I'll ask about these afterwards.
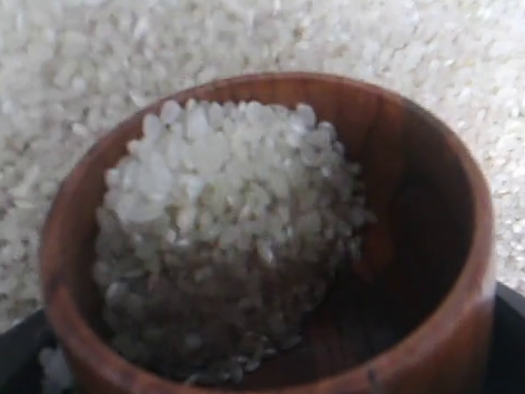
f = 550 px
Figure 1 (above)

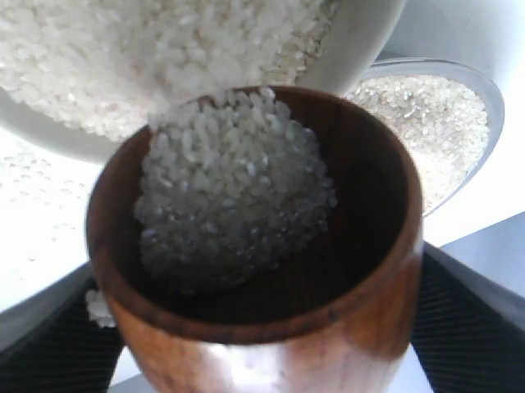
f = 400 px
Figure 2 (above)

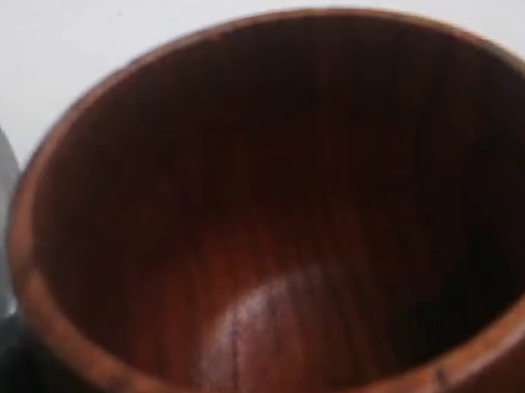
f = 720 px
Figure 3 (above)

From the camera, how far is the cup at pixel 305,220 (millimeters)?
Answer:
136
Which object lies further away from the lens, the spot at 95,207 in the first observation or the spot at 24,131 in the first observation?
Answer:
spot at 24,131 in the first observation
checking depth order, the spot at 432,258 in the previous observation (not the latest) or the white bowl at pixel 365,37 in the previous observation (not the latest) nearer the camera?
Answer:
spot at 432,258 in the previous observation (not the latest)
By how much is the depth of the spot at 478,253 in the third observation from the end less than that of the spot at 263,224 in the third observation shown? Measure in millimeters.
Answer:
55
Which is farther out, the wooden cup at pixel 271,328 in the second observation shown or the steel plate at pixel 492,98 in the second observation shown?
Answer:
steel plate
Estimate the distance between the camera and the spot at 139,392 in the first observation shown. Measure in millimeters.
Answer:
69
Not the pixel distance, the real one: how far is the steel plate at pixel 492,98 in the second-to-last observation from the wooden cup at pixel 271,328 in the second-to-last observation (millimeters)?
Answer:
208
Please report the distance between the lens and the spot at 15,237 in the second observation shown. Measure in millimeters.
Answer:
263
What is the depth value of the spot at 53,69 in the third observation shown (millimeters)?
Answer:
235
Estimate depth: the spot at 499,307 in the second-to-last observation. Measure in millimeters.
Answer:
77
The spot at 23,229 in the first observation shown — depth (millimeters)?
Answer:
131
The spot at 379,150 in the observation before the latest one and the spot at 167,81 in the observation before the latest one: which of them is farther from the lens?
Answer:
spot at 167,81 in the observation before the latest one
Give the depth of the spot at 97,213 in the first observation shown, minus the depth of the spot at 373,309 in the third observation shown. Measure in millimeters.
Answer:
-31
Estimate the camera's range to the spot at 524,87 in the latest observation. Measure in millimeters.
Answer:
98
